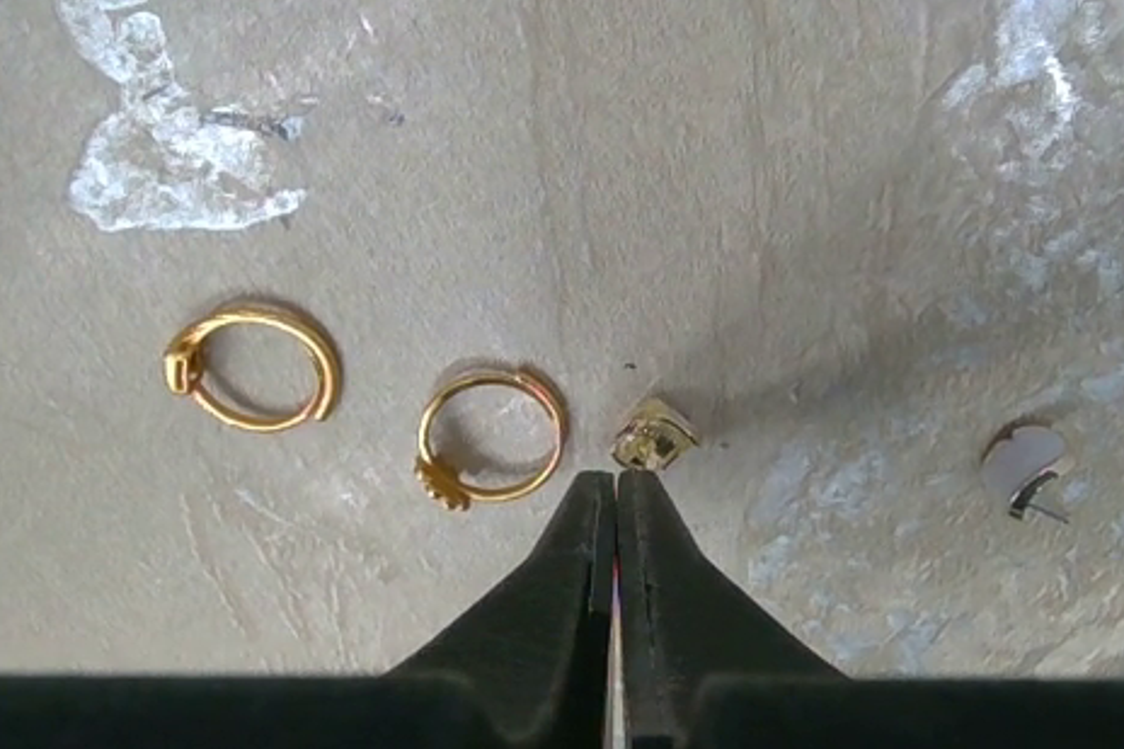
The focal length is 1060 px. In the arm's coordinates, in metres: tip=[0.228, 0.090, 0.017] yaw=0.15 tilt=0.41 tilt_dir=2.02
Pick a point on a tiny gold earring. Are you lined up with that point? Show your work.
Tiny gold earring: pixel (655, 435)
Spot straight below the gripper: (626, 448)
Gap right in the picture: about 0.005 m
Gap up in the picture: about 0.003 m
Picture right, in the arm's axes = (cos(yaw), sin(yaw)) = (cos(0.15), sin(0.15)) = (0.989, 0.149)
Picture up, in the arm's axes = (-sin(yaw), cos(yaw)) = (-0.149, 0.989)
Move = gap right * picture right + gap up * picture up = 0.005 * (0.989, 0.149) + 0.003 * (-0.149, 0.989) = (0.004, 0.004) m
New position = tip + move = (0.228, 0.090) + (0.004, 0.004) = (0.232, 0.094) m
Distance to move = sqrt(0.004^2 + 0.004^2) = 0.006 m
Lined up (within 0.02 m)? 0.006 < 0.02, so yes
